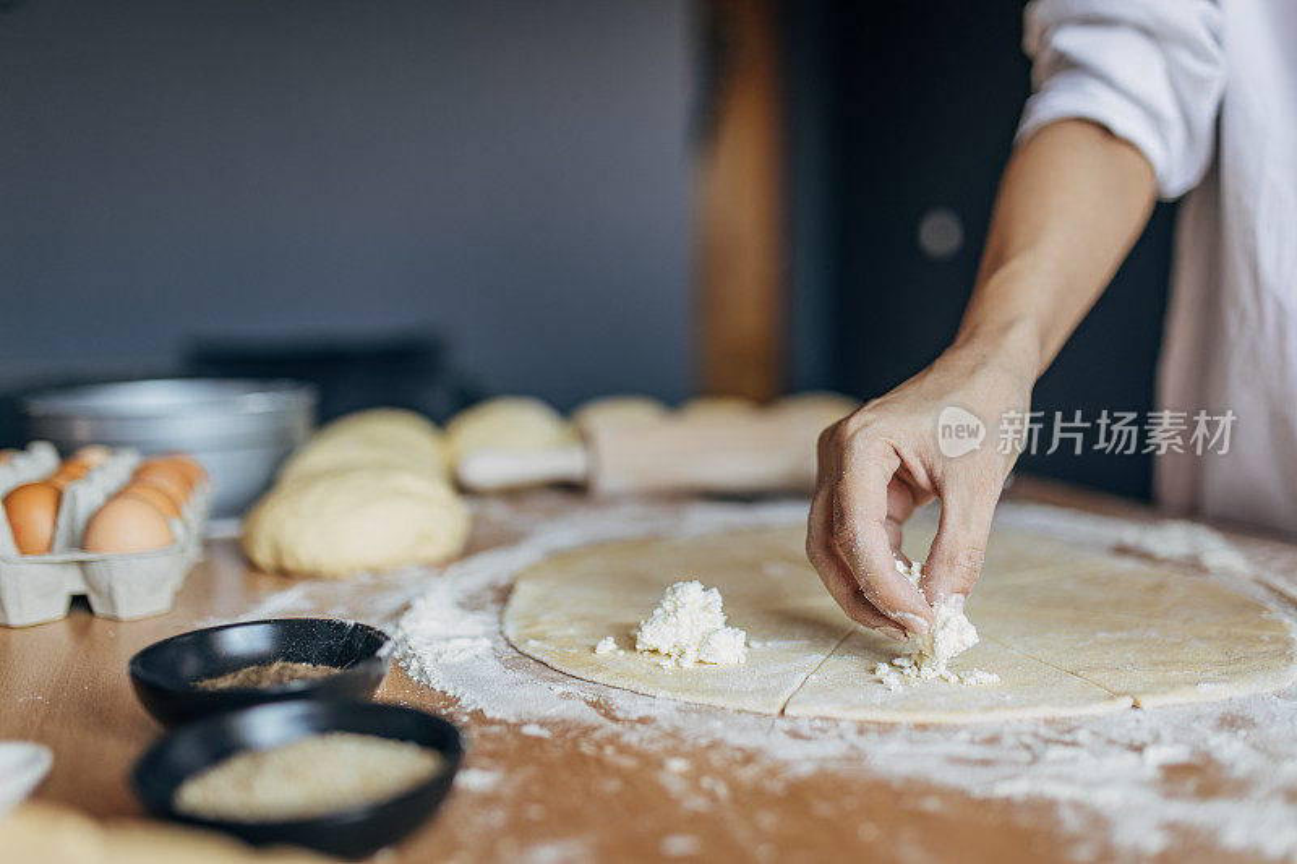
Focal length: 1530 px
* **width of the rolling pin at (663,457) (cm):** 5.3
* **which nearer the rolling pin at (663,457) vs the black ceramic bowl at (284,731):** black ceramic bowl
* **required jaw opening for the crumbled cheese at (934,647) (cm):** 5.2
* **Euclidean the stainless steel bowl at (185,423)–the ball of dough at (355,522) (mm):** 166
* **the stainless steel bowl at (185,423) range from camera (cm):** 98.2
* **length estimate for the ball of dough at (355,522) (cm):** 13.3
